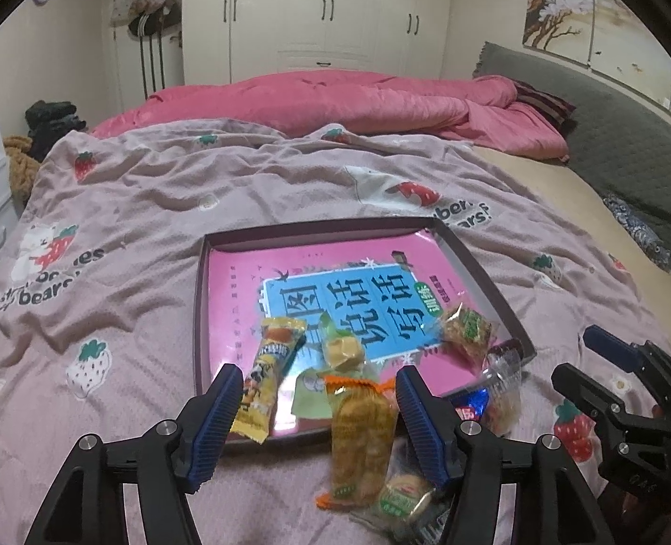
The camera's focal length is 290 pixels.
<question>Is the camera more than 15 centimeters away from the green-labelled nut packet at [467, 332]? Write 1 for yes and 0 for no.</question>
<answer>1</answer>
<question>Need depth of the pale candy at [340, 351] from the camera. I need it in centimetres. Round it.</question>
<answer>22 centimeters</answer>
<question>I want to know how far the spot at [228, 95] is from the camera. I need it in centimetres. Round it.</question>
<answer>65 centimeters</answer>
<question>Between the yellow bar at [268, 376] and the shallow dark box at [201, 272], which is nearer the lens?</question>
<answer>The yellow bar</answer>
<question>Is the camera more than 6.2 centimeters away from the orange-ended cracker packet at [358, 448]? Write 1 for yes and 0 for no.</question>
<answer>1</answer>
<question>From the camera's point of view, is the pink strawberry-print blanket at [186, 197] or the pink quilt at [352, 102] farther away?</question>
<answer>The pink quilt</answer>
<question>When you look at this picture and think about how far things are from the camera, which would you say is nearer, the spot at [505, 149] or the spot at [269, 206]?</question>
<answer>The spot at [269, 206]</answer>
